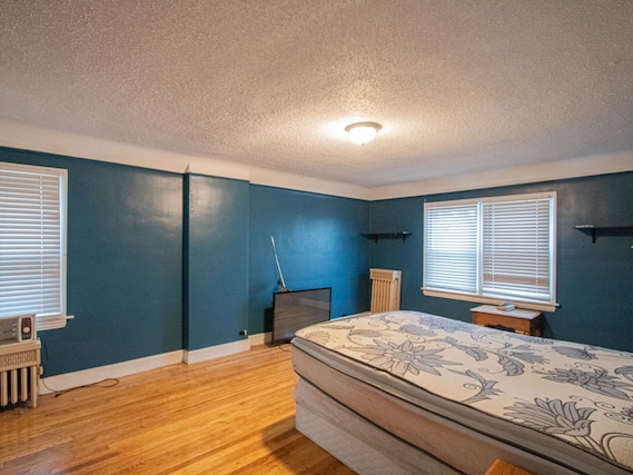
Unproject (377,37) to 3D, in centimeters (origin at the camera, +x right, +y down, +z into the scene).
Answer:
(29, -98, 148)

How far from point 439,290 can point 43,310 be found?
16.1ft

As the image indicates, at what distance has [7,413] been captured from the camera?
2.35m

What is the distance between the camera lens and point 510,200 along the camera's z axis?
4120 millimetres

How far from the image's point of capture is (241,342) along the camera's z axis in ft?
12.8

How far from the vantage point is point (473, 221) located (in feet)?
14.7

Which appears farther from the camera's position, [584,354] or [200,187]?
[200,187]

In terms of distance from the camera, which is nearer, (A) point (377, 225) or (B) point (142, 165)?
(B) point (142, 165)

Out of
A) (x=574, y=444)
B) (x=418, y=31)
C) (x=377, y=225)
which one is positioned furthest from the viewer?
(x=377, y=225)

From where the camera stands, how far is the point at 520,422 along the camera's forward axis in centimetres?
119

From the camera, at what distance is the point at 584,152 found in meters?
3.43

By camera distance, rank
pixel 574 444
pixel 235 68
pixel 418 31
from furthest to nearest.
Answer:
pixel 235 68 → pixel 418 31 → pixel 574 444

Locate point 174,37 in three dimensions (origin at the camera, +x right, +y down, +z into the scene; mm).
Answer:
(-706, -989, 1454)

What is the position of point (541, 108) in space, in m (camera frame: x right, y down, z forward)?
(1.65, -0.95, 2.30)

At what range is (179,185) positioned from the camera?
3.54 metres

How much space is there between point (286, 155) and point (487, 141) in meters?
2.12

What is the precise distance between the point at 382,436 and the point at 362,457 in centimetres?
27

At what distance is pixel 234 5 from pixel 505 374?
2.20 m

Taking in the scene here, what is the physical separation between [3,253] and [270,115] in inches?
104

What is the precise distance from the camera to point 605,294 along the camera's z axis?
3482 millimetres

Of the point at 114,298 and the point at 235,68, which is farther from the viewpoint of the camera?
the point at 114,298

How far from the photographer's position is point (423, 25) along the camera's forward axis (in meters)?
1.41

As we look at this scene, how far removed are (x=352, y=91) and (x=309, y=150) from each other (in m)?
1.38
